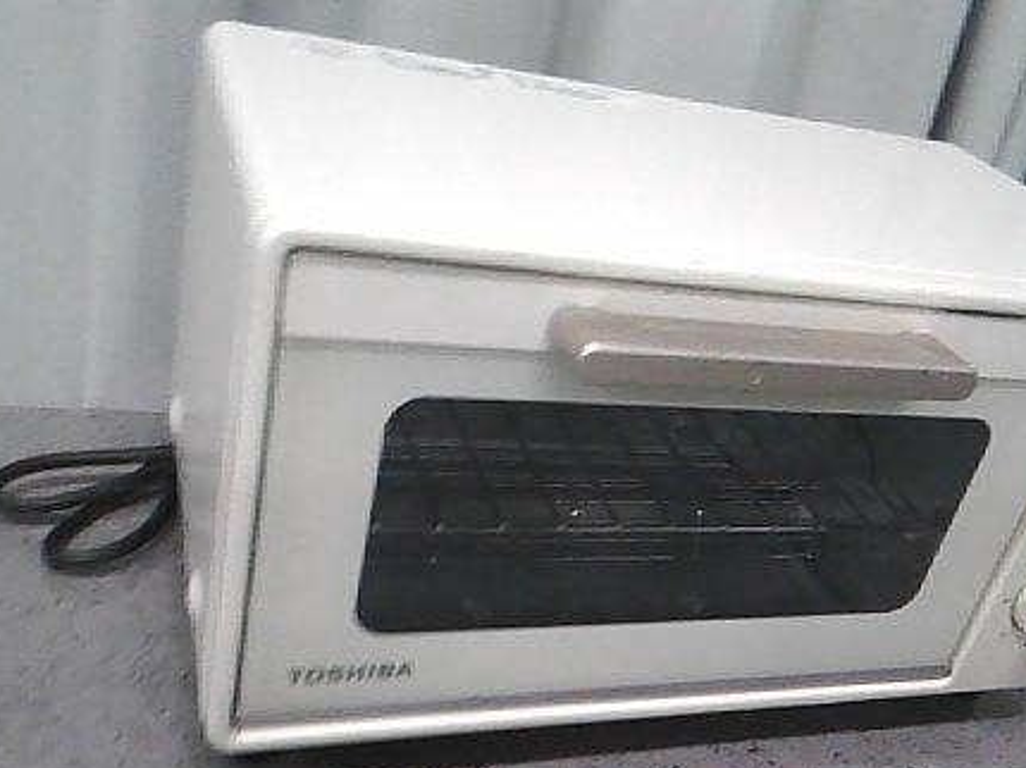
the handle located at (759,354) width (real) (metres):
0.021
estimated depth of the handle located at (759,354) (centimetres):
33.9
